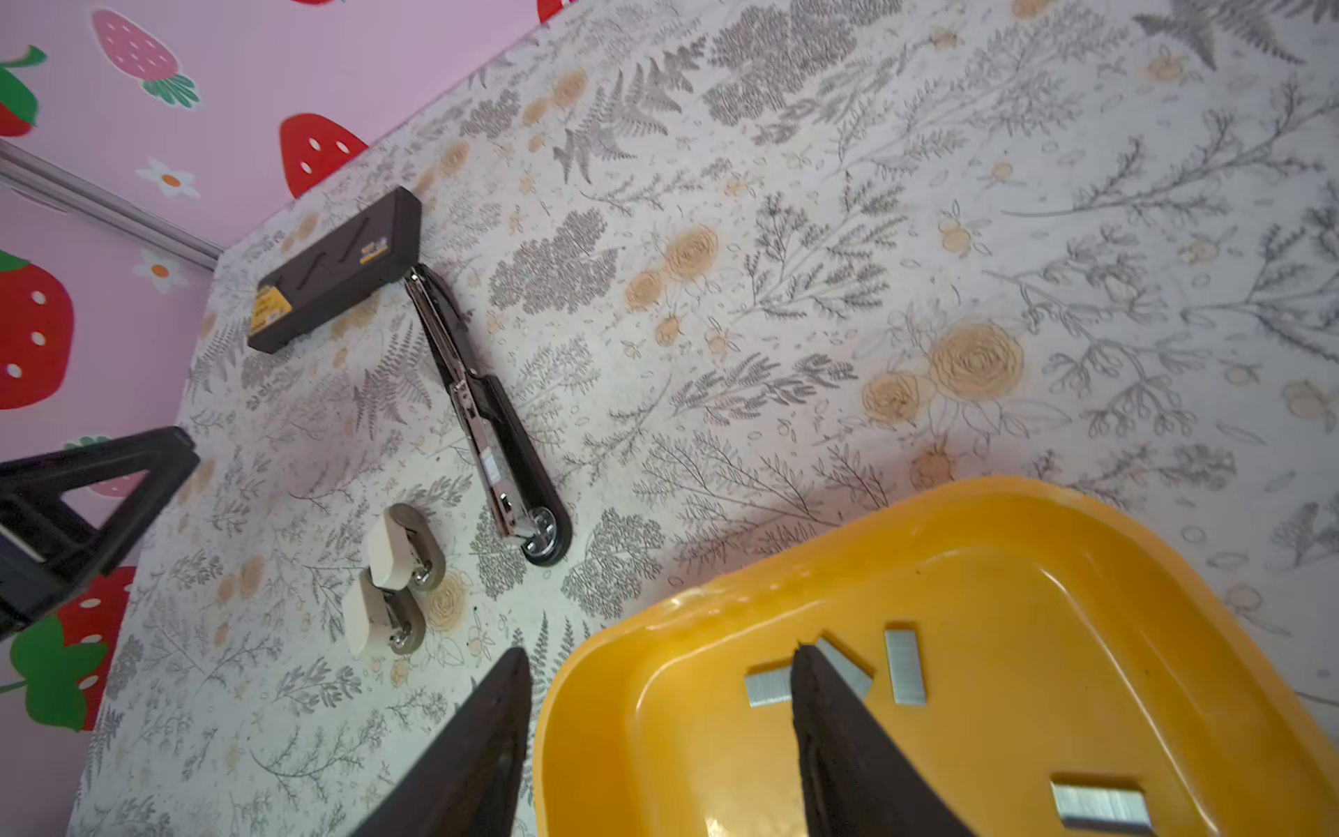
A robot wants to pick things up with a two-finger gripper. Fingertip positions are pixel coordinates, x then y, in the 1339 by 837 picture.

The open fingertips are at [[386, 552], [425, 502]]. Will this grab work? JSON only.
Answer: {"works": true}

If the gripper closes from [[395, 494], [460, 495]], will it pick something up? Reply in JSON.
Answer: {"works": false, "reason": "slips"}

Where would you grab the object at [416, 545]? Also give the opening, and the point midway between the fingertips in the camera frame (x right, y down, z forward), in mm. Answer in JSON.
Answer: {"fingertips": [[402, 495], [430, 598]], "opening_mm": 86, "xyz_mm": [-183, 96, 349]}

